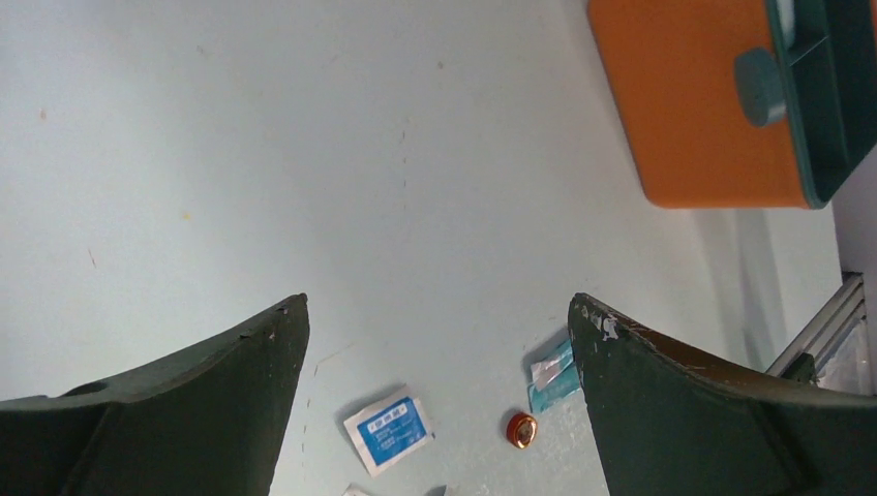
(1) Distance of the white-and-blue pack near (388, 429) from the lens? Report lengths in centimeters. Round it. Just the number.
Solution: 29
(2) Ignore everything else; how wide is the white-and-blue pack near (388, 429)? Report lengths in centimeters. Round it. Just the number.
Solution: 5
